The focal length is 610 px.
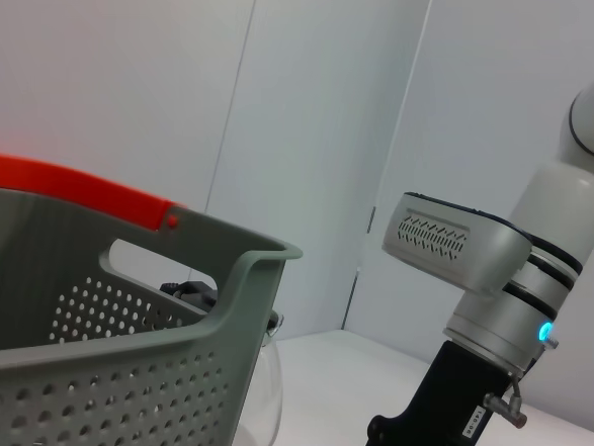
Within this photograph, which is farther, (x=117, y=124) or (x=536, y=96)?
(x=536, y=96)

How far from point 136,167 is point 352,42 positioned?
1.260 ft

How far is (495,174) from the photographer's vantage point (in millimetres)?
912

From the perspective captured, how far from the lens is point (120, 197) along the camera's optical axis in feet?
1.49

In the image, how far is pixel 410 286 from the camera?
0.96m

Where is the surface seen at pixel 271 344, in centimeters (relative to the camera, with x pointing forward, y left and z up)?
(50.7, 2.1, -10.0)

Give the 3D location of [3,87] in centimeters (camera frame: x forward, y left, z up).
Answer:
(45.0, 21.2, 9.8)

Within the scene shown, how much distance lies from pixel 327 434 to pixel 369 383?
185 millimetres

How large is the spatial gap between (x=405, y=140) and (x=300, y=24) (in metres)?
0.33

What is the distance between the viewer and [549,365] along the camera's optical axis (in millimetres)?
865

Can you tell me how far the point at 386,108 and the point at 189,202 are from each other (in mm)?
421

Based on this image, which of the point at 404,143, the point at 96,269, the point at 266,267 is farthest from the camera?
the point at 404,143

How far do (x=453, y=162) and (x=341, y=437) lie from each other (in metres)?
0.49

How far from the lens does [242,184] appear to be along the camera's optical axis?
703 mm

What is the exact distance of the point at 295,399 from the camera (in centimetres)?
66.4

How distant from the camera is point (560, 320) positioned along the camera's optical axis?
0.86 meters

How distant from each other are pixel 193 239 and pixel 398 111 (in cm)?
63.7

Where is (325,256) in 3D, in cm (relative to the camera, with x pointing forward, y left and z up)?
(90.2, -4.2, -4.9)

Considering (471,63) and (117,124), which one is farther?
(471,63)

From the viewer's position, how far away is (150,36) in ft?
1.79

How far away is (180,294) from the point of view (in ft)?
1.68

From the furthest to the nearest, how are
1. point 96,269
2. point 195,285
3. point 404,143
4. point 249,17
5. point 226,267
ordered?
1. point 404,143
2. point 249,17
3. point 195,285
4. point 96,269
5. point 226,267

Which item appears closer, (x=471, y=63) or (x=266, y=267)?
(x=266, y=267)
